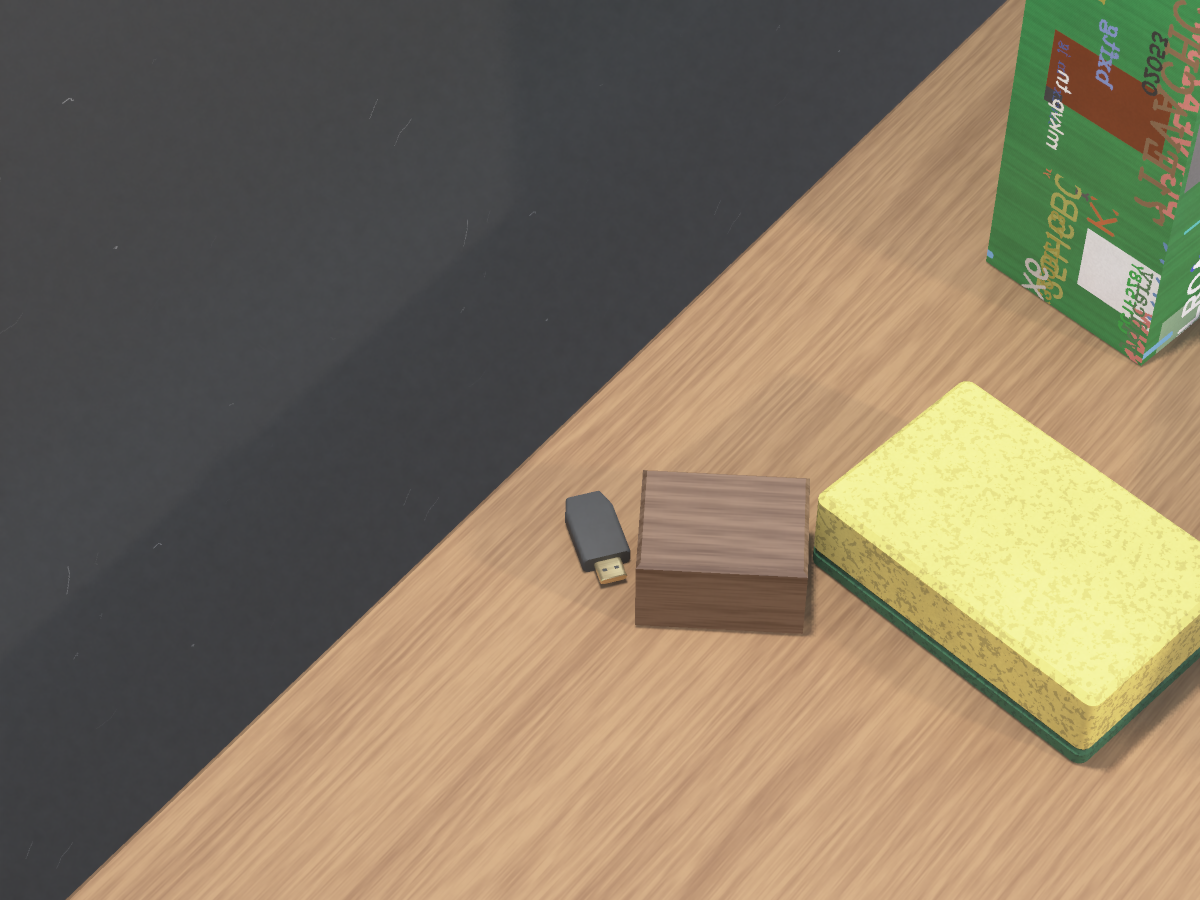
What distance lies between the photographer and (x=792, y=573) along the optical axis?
2.520 ft

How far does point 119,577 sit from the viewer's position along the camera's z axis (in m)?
0.89

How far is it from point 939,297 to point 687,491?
137 mm

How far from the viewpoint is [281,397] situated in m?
0.91

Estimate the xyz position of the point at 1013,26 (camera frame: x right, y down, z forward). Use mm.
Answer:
(146, -150, 962)

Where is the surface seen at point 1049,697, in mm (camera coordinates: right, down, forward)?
(124, 68, 750)

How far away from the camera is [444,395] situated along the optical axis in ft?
3.31

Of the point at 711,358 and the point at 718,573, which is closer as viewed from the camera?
the point at 718,573

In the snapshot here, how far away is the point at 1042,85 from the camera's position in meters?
0.82

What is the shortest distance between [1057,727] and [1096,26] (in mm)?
202

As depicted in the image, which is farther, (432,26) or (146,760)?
(146,760)

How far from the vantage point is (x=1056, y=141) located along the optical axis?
0.83 meters

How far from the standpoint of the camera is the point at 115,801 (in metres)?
0.95

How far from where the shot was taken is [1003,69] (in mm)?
947

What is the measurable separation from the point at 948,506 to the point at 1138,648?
7.0cm

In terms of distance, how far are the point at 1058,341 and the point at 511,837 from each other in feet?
0.82
